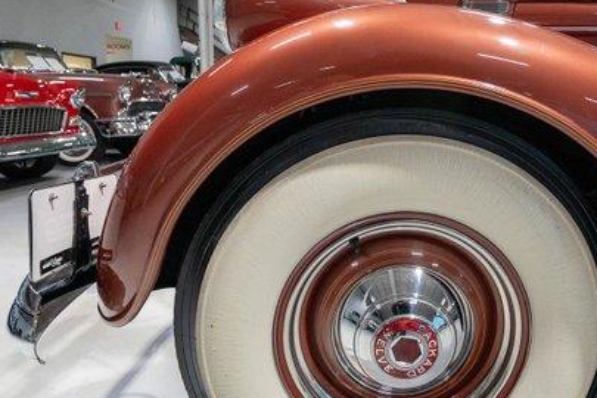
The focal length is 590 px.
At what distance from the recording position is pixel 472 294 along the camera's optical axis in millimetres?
1063

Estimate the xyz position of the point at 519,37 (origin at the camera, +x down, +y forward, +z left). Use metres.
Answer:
(-0.28, 0.97, -0.39)

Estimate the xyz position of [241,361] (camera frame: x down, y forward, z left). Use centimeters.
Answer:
(30, 113, 10)

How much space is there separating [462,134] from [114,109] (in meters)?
6.06

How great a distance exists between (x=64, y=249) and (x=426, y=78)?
92 cm

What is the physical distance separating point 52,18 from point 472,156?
42.2ft

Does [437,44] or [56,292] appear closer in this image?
[437,44]

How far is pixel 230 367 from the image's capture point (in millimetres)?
1127

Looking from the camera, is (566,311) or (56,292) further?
(56,292)

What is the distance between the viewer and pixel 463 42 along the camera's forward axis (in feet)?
3.18

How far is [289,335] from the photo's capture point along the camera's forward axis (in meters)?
1.14

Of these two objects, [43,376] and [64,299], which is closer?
[64,299]

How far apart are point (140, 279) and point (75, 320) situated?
4.39 feet

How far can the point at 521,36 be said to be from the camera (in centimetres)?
97

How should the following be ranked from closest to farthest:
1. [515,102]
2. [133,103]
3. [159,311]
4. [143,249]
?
[515,102] < [143,249] < [159,311] < [133,103]

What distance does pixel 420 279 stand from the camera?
3.51ft

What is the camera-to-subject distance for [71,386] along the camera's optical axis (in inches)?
72.6

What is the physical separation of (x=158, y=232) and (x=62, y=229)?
1.30 feet

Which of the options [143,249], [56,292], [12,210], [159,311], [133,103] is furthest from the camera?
[133,103]

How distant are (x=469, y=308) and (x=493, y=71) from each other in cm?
44

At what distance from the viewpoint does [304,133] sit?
1.06 m

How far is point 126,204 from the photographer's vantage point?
1.15 metres

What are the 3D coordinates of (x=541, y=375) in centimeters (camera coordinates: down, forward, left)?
(33, 103, -45)
